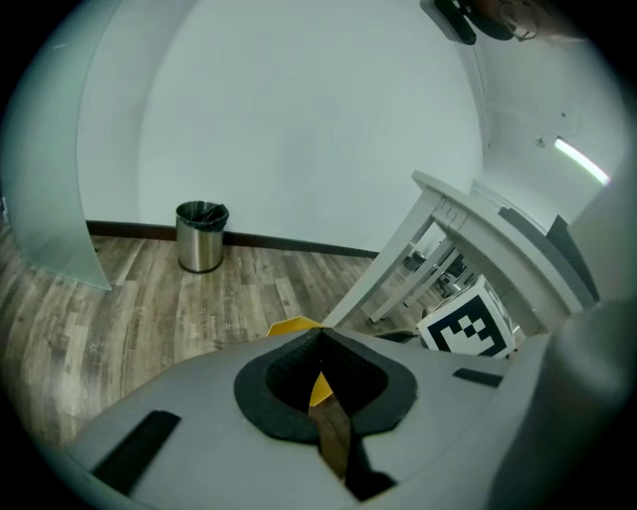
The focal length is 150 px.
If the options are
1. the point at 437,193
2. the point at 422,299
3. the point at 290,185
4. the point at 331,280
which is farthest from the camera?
the point at 422,299

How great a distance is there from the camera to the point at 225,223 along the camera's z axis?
63.2cm

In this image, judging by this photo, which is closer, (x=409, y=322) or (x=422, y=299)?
(x=409, y=322)

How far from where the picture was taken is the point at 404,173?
45.10 inches

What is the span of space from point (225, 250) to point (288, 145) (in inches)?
27.87

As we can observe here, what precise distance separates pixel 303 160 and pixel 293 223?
418mm

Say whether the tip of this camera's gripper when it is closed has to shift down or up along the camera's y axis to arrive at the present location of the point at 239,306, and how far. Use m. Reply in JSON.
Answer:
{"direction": "down", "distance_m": 0.191}

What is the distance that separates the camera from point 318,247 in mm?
1278

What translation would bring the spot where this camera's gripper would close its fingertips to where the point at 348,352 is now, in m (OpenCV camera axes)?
(0.008, 0.002, -0.036)

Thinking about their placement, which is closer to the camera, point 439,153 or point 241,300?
point 241,300

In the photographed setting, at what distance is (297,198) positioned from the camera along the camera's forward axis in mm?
916

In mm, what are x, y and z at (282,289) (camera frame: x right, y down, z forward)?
(-214, 205, 821)

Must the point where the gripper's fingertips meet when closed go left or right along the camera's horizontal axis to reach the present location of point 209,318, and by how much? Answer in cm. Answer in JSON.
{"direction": "left", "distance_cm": 46.2}

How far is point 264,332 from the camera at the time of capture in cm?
58.3

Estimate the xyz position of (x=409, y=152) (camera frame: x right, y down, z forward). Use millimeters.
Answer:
(759, -852, 1018)

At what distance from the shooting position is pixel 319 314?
80.0cm

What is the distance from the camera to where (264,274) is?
84.7 cm

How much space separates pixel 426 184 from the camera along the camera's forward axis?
0.29 m

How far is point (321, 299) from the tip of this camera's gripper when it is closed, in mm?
823

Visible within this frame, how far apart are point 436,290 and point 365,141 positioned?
244.1cm

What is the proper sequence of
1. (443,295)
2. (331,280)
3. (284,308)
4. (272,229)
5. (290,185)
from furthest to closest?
(443,295) → (331,280) → (272,229) → (290,185) → (284,308)

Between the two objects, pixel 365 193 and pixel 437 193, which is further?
pixel 365 193

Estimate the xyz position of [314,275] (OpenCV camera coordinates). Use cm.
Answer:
(-4.2, 15.7, 104.8)

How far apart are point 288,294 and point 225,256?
437mm

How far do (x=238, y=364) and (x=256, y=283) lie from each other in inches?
30.78

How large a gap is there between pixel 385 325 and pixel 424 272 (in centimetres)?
47.9

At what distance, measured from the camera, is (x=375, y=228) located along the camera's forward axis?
1454 mm
